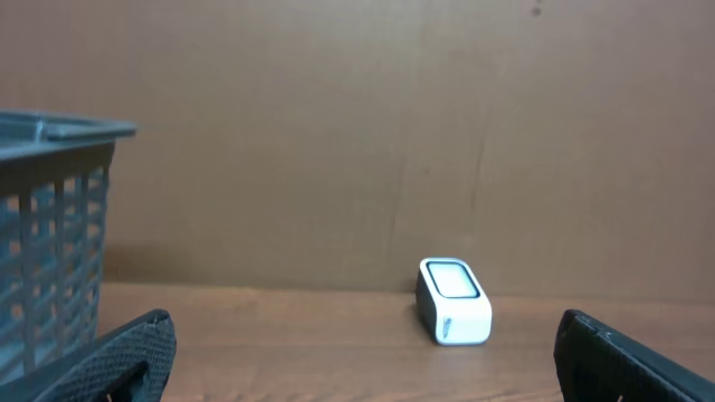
remaining stroke from the gripper tips to the basket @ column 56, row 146:
6in
side offset from the jaws to the basket:
left 7in
